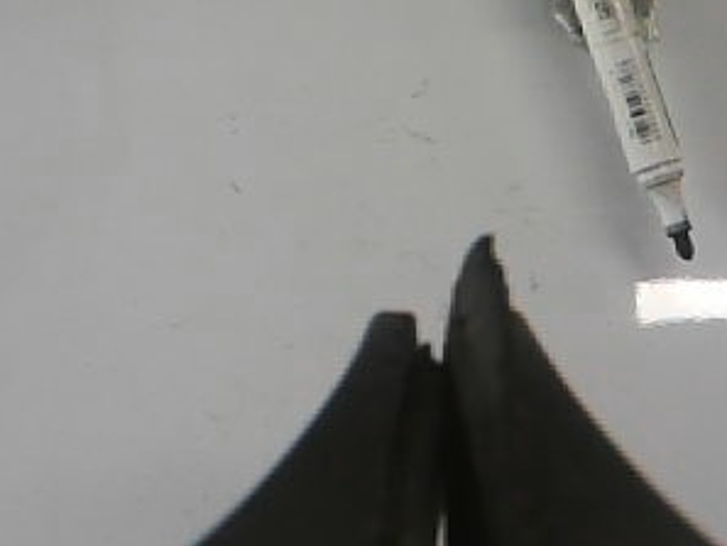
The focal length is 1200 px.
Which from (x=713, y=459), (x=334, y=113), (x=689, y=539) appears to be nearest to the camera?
(x=689, y=539)

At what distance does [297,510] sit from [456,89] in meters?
0.276

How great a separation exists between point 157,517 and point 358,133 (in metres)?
0.122

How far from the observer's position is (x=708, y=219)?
0.336 m

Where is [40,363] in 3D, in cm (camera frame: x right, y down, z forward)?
(-9.3, 2.5, 36.2)

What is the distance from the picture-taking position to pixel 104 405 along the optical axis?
14.11 inches

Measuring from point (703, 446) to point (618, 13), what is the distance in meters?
0.121

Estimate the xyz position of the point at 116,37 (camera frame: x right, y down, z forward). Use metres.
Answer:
(-0.076, -0.072, 0.368)

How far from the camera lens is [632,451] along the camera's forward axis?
1.132 feet

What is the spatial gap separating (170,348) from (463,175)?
9.8 cm

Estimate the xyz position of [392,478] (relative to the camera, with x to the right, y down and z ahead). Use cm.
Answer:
(0.2, 1.5, 9.0)

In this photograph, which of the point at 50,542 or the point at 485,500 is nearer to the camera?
the point at 485,500

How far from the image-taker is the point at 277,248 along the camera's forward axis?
0.354 metres

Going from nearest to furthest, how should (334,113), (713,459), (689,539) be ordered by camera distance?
(689,539) < (713,459) < (334,113)

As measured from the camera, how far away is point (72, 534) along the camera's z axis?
357 millimetres

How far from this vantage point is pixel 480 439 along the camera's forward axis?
0.337 feet

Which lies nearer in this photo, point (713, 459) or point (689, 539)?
point (689, 539)

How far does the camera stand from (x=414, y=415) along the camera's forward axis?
107mm

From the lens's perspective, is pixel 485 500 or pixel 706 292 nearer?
pixel 485 500

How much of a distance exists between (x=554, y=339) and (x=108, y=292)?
5.12 inches

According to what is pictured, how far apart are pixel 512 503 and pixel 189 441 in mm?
276

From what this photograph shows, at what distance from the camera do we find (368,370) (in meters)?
0.114

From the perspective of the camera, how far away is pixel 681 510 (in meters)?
0.342
